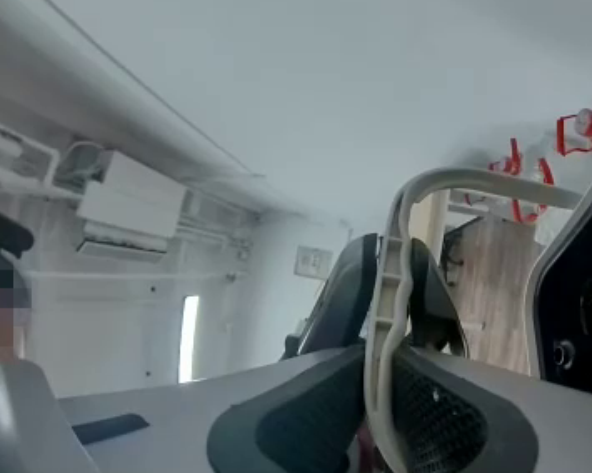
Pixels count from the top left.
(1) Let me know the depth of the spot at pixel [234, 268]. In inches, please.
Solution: 147.2 inches
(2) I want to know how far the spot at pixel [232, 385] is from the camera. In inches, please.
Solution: 3.1 inches
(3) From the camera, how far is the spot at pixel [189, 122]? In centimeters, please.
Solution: 136.4 centimeters
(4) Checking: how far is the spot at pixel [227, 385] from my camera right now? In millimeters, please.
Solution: 80 millimeters
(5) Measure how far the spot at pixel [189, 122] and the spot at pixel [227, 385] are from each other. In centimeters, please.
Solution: 156.6 centimeters
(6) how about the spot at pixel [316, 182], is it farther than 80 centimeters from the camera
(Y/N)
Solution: Y
